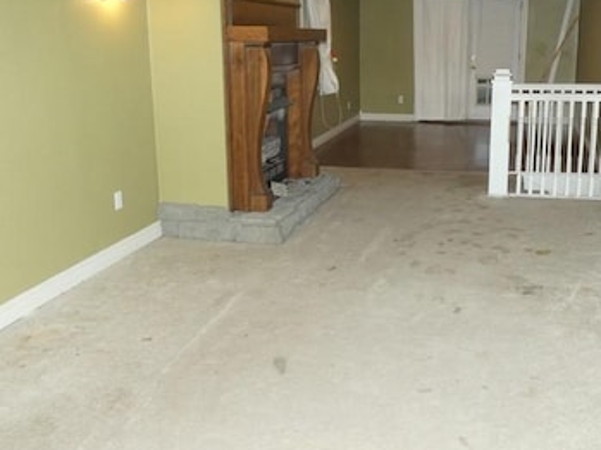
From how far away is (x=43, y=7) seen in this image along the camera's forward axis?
329 centimetres

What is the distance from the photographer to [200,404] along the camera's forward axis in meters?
2.51

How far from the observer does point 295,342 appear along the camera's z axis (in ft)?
9.69

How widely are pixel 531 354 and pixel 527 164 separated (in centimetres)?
283

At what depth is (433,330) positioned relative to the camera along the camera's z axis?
2.99 m

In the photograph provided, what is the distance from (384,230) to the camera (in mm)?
4465

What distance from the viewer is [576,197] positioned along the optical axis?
5080mm

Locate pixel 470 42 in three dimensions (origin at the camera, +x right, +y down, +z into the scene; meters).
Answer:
(2.61, -2.79, 8.95)

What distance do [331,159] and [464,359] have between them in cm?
449

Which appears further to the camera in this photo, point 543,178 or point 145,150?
point 543,178

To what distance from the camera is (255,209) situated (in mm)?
4396

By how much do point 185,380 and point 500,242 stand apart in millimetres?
2396

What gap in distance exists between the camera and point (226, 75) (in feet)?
13.6

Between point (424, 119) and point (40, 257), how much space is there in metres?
7.06

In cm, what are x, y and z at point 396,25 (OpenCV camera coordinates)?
(150, -311, 919)

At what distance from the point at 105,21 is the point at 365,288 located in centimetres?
225

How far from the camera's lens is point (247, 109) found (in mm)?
4199

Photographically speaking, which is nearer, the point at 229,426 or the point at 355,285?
the point at 229,426

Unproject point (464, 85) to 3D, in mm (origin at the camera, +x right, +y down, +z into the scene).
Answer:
(2538, -2163, 9138)

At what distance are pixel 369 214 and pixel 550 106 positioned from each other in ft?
5.98

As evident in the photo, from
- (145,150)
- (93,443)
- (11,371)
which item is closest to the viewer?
(93,443)

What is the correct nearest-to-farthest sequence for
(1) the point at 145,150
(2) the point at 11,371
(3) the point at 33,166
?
1. (2) the point at 11,371
2. (3) the point at 33,166
3. (1) the point at 145,150

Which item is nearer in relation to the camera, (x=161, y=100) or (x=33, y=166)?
(x=33, y=166)
